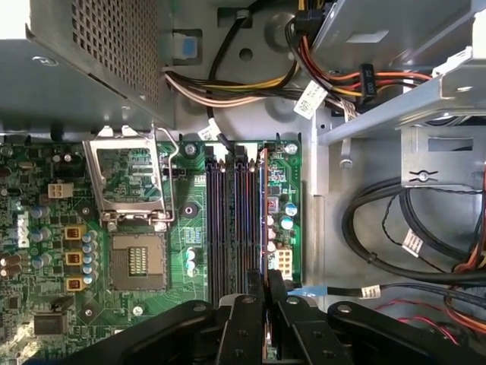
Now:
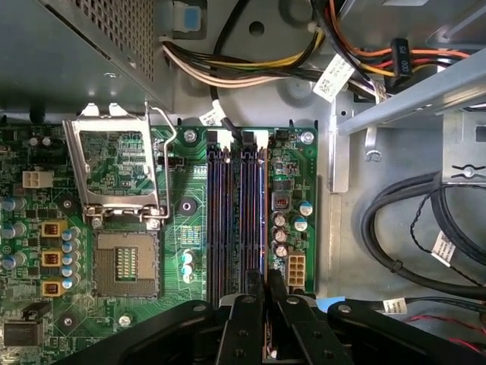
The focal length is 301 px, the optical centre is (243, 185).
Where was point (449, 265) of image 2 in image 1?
[417, 255]
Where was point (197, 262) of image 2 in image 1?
[199, 258]
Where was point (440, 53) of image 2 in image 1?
[401, 75]
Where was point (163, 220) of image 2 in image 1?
[169, 222]
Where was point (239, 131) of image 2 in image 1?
[232, 144]
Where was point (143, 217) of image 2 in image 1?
[152, 220]
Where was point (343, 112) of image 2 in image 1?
[322, 126]
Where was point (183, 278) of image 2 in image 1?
[187, 273]
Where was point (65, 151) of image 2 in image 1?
[83, 166]
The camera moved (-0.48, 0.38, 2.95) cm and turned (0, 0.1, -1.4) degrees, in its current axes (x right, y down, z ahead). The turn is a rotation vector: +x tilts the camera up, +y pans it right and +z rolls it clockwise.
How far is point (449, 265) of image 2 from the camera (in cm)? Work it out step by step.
Same point in image 1: (417, 255)
Lens distortion: small
Corrected for the turn = (417, 255) rotated by (0, -0.1, 1.4) degrees = (415, 259)
Disparity in x = 415 - 449 = -34 px
Pixels from centre = 415 - 243 = 172 px
Depth = (focal length * move right - pixels from centre * move ahead) / disparity = (301 * (-0.48) - 172 * 2.95) / (-34) = (-144.48 - 507.4) / (-34) = -651.88 / (-34) = 19.2 cm
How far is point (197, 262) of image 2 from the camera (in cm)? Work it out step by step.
Same point in image 1: (199, 258)
Lens distortion: small
Corrected for the turn = (199, 258) rotated by (0, -0.1, 1.4) degrees = (197, 257)
Disparity in y = 257 - 262 = -5 px, too small to triangulate
Estimated depth ~ 18.9 cm
